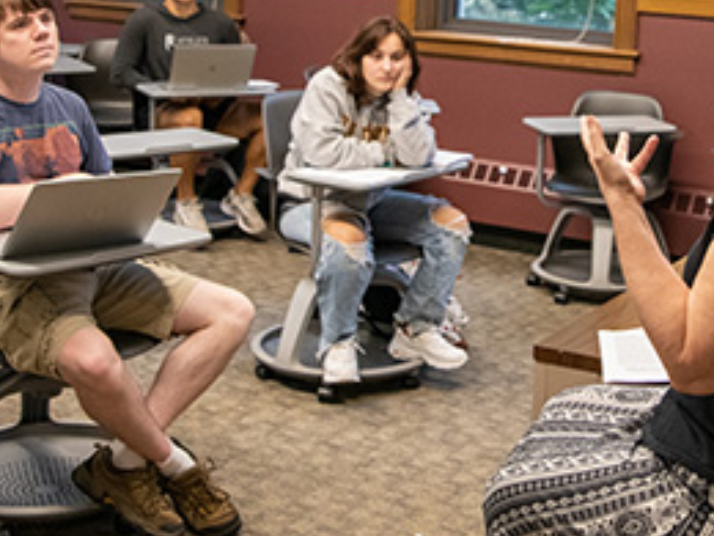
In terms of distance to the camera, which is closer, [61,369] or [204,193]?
[61,369]

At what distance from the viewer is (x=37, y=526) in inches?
128

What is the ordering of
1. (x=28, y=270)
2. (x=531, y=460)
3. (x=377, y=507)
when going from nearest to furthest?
1. (x=531, y=460)
2. (x=28, y=270)
3. (x=377, y=507)

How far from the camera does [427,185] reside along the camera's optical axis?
21.9ft

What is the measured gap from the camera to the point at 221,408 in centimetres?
412

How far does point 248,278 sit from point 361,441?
1.82 m

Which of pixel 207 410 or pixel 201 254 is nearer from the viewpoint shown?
pixel 207 410

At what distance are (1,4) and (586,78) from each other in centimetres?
346

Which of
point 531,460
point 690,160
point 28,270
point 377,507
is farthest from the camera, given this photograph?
point 690,160

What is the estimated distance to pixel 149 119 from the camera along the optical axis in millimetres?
6051

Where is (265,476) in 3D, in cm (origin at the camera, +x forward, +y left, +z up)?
(362, 22, -52)

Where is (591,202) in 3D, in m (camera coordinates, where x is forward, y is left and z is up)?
(5.35, -0.91, 0.25)

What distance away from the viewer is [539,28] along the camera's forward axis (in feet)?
21.0

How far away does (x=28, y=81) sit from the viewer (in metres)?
3.25

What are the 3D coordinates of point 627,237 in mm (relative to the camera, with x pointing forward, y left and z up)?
(1779, -348, 38)

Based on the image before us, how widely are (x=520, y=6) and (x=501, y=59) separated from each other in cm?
33

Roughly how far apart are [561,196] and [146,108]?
1957 mm

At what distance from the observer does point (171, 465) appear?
3.21m

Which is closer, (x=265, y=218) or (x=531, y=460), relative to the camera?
(x=531, y=460)

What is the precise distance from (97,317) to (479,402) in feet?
4.56

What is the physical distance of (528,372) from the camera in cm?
451

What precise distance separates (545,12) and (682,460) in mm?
4764

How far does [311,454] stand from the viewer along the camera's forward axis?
3776mm
